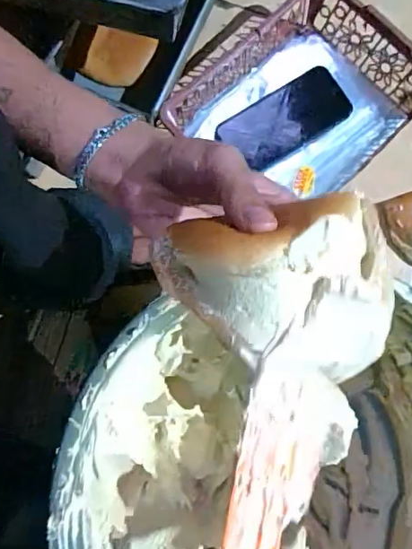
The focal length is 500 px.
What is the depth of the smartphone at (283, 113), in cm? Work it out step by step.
Opposite edges: (216, 141), (328, 70)
Real size parallel to the image plane ≈ 17.6 cm
Size in pixels = √((328 - 216)² + (141 - 70)²) = 133 px
Depth = focal length × real size / size in pixels = 500 × 17.6 / 133 = 66.2 cm
